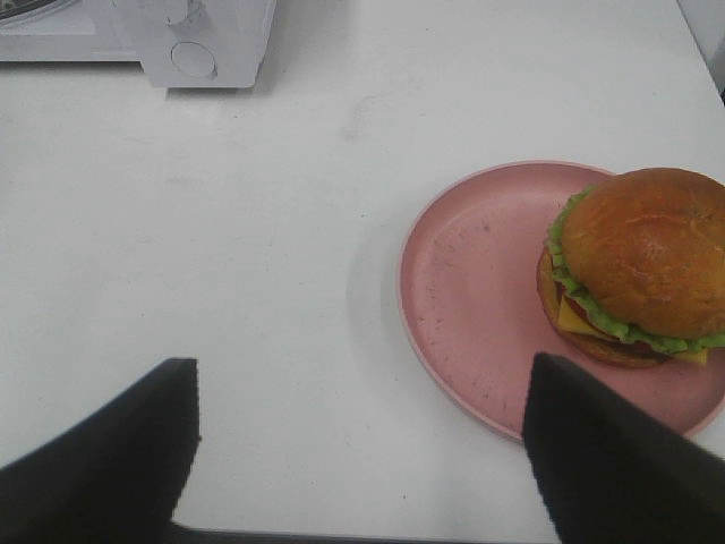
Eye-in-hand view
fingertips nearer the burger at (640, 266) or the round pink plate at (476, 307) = burger
